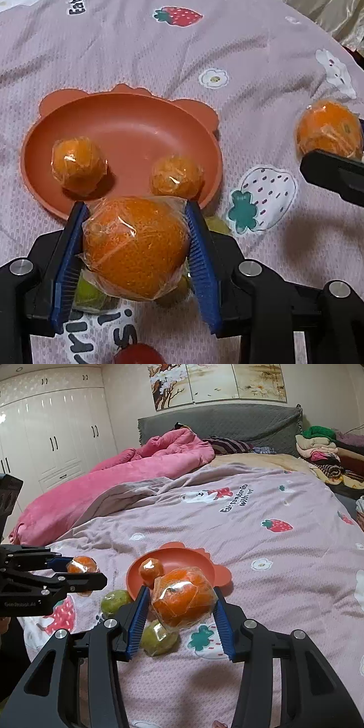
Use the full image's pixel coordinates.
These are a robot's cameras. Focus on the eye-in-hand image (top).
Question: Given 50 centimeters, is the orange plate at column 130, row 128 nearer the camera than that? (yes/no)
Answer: Yes.

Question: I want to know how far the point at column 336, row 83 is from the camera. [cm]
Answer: 38.8 centimeters.

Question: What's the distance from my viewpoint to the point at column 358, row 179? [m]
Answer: 0.125 meters.

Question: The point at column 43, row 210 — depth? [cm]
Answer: 21.0 centimeters.

